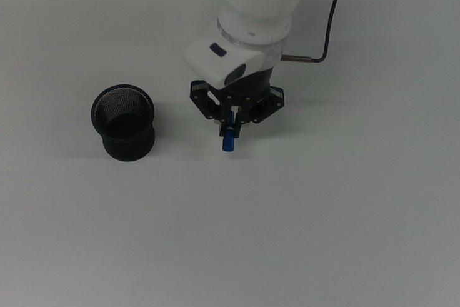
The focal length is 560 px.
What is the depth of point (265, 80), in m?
0.705
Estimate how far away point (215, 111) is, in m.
0.794
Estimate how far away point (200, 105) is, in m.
0.774
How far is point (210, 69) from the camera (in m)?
0.634
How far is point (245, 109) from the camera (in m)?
0.769
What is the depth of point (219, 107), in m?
0.802
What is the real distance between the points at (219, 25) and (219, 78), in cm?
6.7
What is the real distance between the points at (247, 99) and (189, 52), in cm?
13.5
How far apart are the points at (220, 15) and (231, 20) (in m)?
0.026
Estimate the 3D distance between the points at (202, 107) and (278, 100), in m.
0.106
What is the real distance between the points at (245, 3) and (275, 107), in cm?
22.0
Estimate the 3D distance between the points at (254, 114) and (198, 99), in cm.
9.0
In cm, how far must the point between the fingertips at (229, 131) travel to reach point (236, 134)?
1.9
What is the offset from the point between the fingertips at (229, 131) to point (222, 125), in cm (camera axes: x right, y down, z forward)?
-1.0, -1.1, -2.8
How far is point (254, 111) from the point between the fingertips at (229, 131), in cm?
6.1
